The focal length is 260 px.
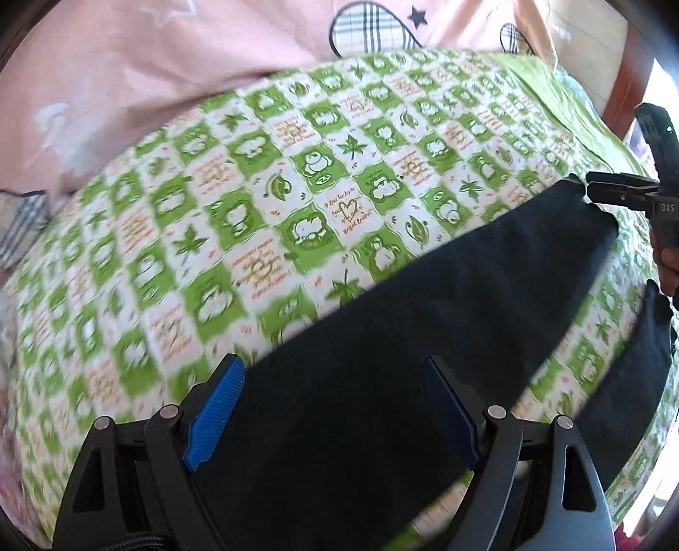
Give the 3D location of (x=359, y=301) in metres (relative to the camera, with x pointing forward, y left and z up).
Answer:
(0.168, -0.013, -0.017)

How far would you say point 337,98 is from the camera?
0.24 m

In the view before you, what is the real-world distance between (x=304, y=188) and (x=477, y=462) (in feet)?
0.67

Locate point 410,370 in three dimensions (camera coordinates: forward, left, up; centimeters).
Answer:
(14.8, -4.3, -5.7)

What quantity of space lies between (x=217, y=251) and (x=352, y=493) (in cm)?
18.7

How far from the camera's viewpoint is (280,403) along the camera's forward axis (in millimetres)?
142

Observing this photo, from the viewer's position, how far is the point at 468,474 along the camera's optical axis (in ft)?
0.39

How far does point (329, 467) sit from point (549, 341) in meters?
0.18

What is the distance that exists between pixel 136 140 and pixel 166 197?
0.11 metres

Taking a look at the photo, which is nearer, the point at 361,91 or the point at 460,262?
the point at 460,262

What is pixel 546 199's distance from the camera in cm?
20.5

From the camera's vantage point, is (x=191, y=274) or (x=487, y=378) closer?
(x=487, y=378)

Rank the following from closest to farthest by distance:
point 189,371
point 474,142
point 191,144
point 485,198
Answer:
point 189,371, point 191,144, point 485,198, point 474,142

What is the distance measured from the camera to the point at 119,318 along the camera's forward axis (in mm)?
148

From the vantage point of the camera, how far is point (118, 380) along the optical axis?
0.13 meters

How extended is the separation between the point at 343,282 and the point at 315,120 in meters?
0.16

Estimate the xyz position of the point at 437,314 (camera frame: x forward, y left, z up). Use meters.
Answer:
(0.163, -0.064, -0.025)

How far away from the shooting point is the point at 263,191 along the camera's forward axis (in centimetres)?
19.7

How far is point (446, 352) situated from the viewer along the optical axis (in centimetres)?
15.2

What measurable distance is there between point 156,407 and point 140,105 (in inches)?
10.90

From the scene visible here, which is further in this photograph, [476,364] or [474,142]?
[474,142]

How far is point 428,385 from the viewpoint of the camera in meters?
0.10

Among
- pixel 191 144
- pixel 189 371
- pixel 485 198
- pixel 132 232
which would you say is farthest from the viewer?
pixel 485 198
